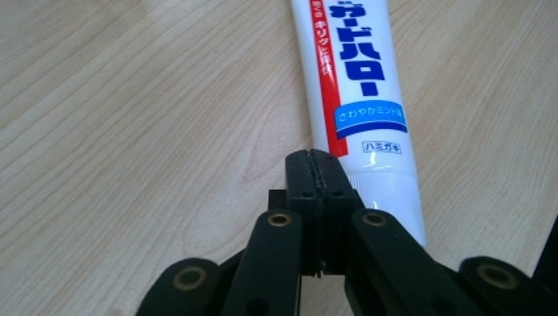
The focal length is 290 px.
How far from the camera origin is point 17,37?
0.16 metres

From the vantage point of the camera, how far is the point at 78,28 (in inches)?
6.30

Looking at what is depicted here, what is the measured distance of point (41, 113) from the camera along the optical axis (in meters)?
0.14

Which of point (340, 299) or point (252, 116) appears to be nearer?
point (340, 299)

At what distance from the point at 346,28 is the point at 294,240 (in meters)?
0.12

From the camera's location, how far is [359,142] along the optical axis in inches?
4.46

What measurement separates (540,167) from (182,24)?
0.679ft

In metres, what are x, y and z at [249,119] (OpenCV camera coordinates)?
(-0.015, -0.020, 0.146)

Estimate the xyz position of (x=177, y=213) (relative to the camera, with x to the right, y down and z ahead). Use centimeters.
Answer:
(-4.6, 2.5, 12.9)

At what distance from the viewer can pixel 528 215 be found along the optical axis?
0.14 meters

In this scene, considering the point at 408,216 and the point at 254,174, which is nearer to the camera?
the point at 408,216

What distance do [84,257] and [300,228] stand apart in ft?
0.35

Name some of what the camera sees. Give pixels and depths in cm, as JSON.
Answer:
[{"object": "white toothpaste tube", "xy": [358, 99], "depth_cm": 11.7}]

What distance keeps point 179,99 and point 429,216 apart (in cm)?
13.6

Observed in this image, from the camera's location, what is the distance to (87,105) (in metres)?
0.14

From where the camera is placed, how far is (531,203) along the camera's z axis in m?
0.14

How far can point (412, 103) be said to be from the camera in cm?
15.4

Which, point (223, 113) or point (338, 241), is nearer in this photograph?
point (338, 241)
